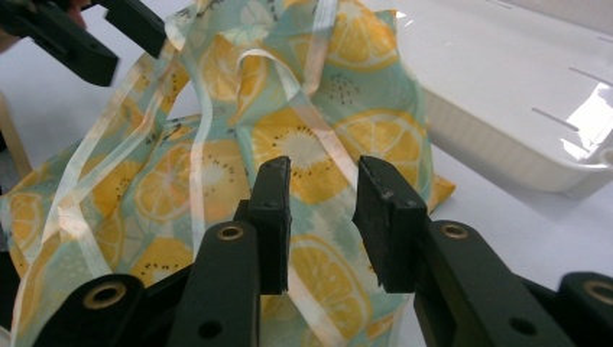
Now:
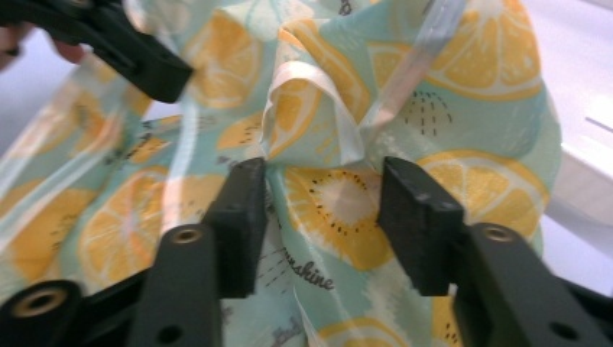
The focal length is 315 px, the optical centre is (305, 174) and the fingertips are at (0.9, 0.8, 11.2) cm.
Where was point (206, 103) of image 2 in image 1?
[217, 99]
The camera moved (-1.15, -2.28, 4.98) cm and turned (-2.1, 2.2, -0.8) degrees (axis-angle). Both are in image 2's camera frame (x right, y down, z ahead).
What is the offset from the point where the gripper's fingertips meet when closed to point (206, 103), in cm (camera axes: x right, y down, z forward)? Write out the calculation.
Match in image 1: (217, 99)
Lens distortion: small
Without the rotation = (217, 99) rotated by (2.1, -2.2, 0.8) degrees = (204, 84)
Shift in y = 84 - 103 = -19 px
Pixels from centre = 84 - 174 = -90 px
Depth = (focal length * move down - pixels from centre * move ahead) / shift = (315 * (-2.28) - (-90) * 4.98) / (-19) = (-718.2 - (-448.2)) / (-19) = -270 / (-19) = 14.2 cm
Right of the camera = (x - centre x) * depth / focal length = (206 - 305) * 14.2 / 315 = -4.5 cm
Down from the camera = (y - centre y) * depth / focal length = (103 - 174) * 14.2 / 315 = -3.2 cm
Offset = (right, down, depth) - fingertips = (-4.5, -3.2, 14.2) - (0.9, 0.8, 11.2) = (-5.4, -4.0, 3.0) cm
Between the fingers? no
